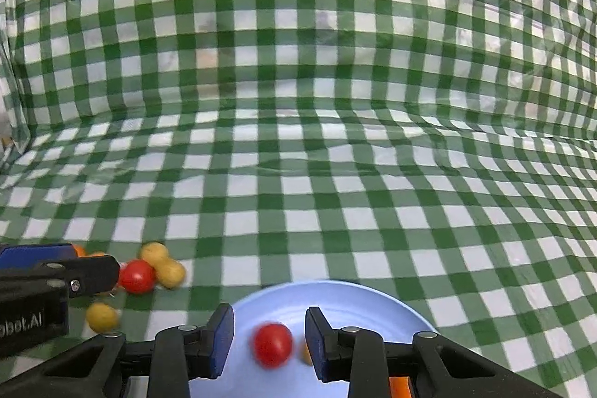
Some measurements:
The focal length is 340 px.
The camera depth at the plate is 262 mm.
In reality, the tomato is 31 mm wide.
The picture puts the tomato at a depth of 231 mm.
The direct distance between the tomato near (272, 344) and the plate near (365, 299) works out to 84 mm.
